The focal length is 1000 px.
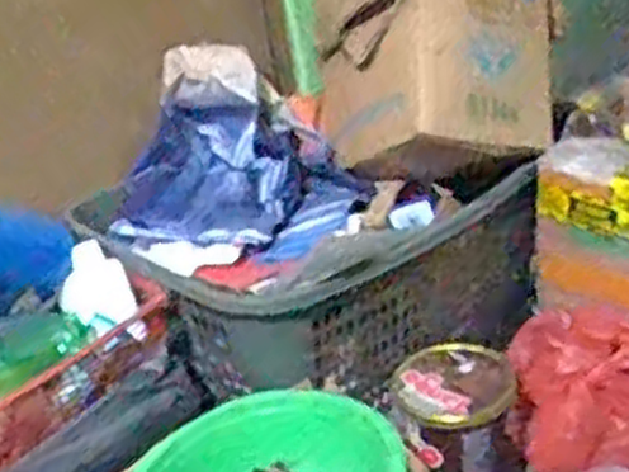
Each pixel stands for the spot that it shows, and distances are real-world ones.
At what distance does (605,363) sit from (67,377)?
0.627m

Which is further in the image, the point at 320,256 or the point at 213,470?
the point at 320,256

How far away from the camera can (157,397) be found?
1.148m

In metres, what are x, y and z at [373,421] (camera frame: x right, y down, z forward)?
(0.065, 0.202, 1.087)

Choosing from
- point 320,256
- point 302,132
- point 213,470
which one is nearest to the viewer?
point 213,470

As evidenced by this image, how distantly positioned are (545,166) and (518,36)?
0.541 feet

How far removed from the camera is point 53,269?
3.724 feet

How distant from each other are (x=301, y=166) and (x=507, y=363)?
369 mm

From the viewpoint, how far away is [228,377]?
1.176 meters

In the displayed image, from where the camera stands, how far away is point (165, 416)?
1142 millimetres

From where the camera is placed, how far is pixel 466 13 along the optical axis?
118.8 cm

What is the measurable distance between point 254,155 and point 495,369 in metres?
0.424

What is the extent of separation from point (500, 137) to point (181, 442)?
1.699 feet

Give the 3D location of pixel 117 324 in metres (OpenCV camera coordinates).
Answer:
(-0.220, 0.099, 1.146)

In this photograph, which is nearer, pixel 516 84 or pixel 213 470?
pixel 213 470

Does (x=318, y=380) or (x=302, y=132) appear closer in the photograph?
(x=318, y=380)

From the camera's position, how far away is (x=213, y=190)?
1.372m

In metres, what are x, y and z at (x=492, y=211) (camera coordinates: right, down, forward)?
(0.224, -0.031, 1.242)

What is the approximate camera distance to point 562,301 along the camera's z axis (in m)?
1.209

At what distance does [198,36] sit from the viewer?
4.691 feet

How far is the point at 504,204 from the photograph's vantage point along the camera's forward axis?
123.5 centimetres

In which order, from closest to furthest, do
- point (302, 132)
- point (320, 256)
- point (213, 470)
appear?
point (213, 470) < point (320, 256) < point (302, 132)

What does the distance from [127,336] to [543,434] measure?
0.505 metres
